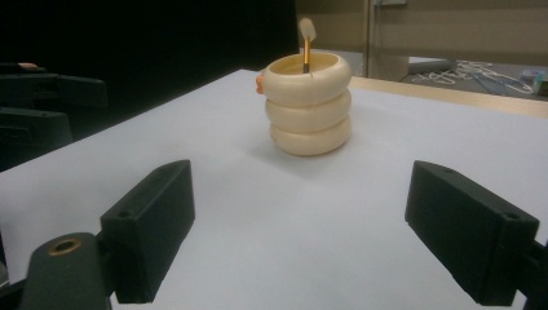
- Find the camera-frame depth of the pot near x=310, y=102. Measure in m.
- 0.296 m
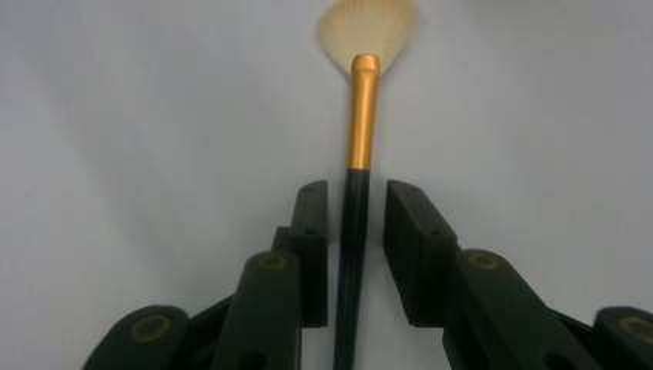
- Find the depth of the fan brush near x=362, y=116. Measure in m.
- 0.106 m
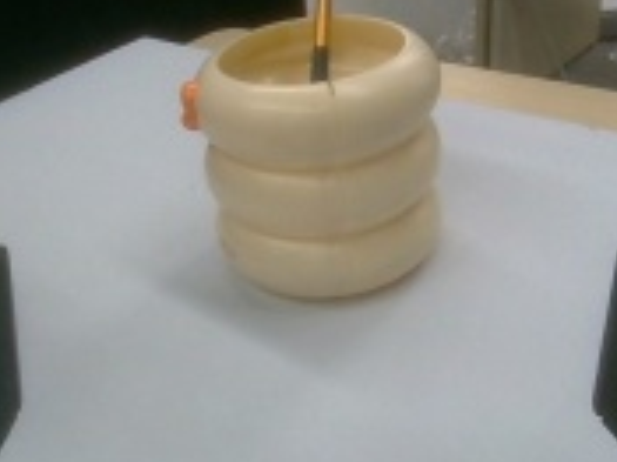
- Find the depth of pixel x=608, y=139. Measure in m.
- 0.439 m
